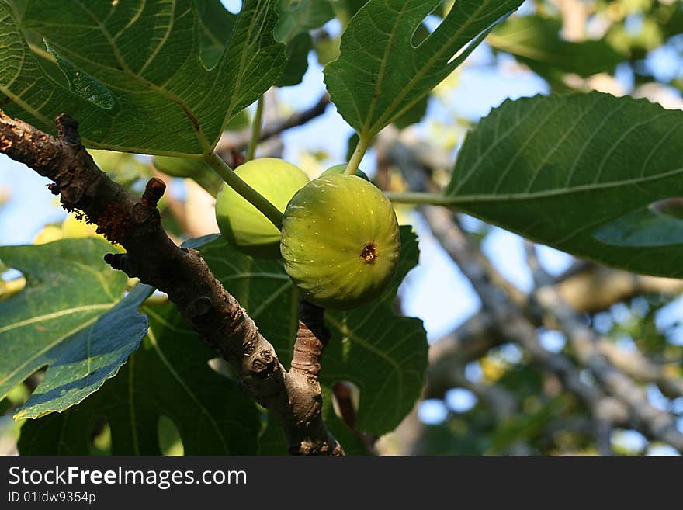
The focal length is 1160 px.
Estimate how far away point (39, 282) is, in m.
0.565
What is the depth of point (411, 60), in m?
0.472
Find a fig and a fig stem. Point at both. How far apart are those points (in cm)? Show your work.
Fig: at (339, 241), depth ~ 42.3 cm
Fig stem: at (244, 189), depth ~ 44.0 cm
Difference in the image plane ~ 4.1 cm
Depth difference = 44.0 - 42.3 = 1.7 cm
Distance = sqrt(difference in the image plane**2 + depth difference**2) = sqrt(4.1**2 + 1.7**2) = 4.4 cm
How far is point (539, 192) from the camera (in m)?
0.558
